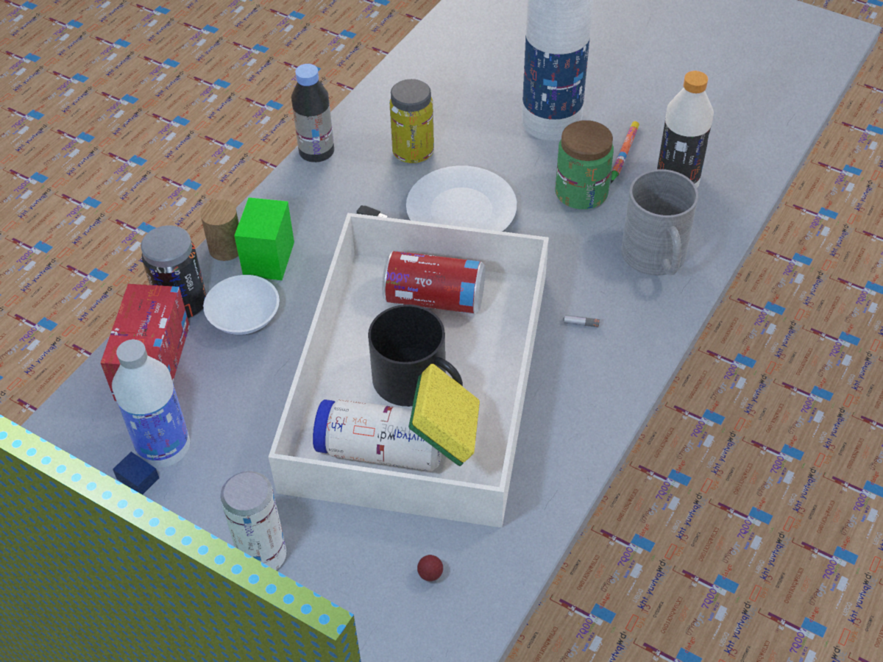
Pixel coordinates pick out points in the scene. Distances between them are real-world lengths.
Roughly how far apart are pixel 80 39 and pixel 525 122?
177.2 cm

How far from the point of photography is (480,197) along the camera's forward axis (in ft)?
5.539

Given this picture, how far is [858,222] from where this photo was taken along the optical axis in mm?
2679

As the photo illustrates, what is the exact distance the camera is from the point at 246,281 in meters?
1.572

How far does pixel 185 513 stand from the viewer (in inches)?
54.35

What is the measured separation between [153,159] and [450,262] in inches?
59.56

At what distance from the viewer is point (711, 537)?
2.190m

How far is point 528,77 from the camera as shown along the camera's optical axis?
5.592 feet

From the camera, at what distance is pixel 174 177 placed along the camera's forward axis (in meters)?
2.801

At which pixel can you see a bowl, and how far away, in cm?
(241,304), 157.1 cm

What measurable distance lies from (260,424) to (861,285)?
1571 mm

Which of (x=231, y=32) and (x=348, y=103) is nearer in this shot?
(x=348, y=103)

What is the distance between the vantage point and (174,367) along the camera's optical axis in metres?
1.498

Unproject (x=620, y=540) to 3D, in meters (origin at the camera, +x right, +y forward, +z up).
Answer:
(0.321, 2.189, -0.375)

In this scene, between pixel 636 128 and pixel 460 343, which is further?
pixel 636 128

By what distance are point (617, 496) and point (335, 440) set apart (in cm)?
99.3

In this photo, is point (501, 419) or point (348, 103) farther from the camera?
point (348, 103)

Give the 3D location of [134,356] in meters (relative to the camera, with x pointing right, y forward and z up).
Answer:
(-0.326, 1.296, -0.027)
